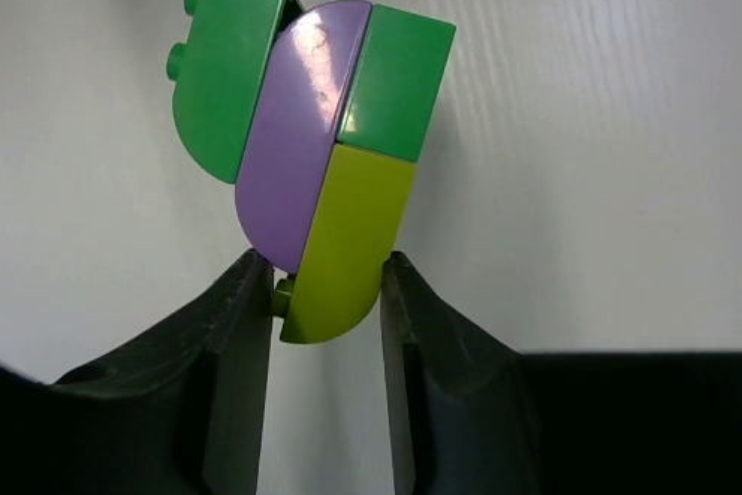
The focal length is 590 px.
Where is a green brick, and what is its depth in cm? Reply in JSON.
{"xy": [406, 47], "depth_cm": 12.8}
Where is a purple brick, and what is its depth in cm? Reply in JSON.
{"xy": [313, 54], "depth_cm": 12.9}
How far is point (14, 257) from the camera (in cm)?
21.9
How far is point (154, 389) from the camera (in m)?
0.07
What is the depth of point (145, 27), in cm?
21.4
